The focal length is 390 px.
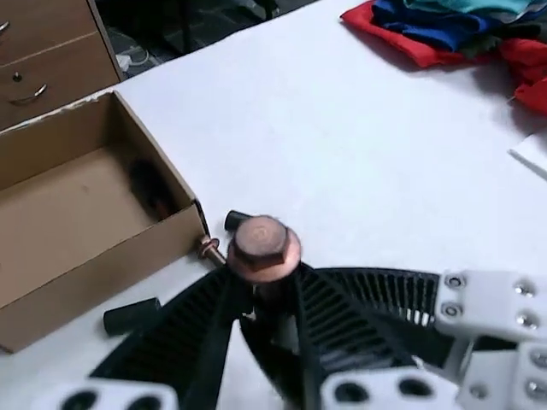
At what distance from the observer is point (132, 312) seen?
0.252 metres

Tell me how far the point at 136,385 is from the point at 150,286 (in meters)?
0.217

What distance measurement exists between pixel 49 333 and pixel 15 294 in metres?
0.044

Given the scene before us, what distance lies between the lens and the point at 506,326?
0.332ft

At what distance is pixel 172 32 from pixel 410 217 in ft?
6.220

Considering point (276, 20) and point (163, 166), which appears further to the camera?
point (276, 20)

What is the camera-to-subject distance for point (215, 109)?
1.300ft

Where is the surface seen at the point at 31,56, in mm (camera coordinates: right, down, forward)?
(-633, -387, 1008)

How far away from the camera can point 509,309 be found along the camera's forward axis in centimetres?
10.4

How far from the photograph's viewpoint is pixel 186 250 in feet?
0.953

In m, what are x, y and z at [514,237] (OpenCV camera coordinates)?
(0.183, 0.025, 0.295)

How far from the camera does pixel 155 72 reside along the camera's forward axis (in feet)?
1.435

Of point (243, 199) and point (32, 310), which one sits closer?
point (32, 310)

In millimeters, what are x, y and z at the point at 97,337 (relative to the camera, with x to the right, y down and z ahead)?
(-118, 89, 258)

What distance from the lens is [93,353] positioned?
0.253 meters

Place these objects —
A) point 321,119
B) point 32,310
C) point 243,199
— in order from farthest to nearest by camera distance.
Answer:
point 321,119
point 243,199
point 32,310

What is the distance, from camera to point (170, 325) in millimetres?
97

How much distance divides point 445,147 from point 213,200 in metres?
0.215

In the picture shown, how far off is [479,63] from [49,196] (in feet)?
1.488

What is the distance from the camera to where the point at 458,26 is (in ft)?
1.303

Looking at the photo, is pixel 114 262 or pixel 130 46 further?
pixel 130 46

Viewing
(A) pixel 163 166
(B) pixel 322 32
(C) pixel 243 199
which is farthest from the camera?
(B) pixel 322 32

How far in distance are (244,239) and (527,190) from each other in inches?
11.77
